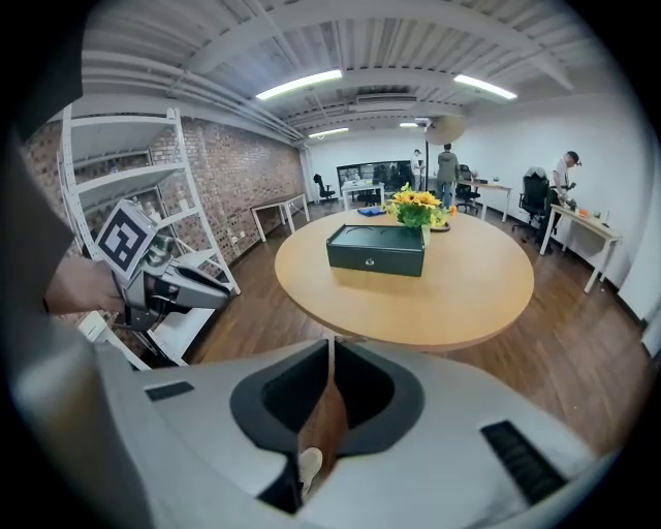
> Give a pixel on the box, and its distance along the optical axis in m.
<375, 248>, 0.35 m
